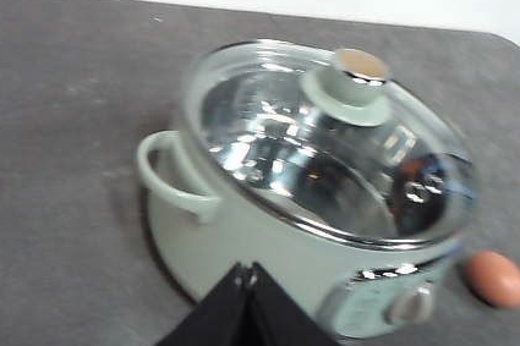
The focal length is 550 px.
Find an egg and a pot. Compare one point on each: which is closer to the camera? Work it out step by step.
Egg: at (496, 280), depth ~ 51.5 cm
Pot: at (262, 243), depth ~ 34.7 cm
Compare the depths: 34.7 < 51.5
Answer: pot
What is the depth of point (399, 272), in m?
0.352
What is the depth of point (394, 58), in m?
0.898
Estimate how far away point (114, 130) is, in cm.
56.4
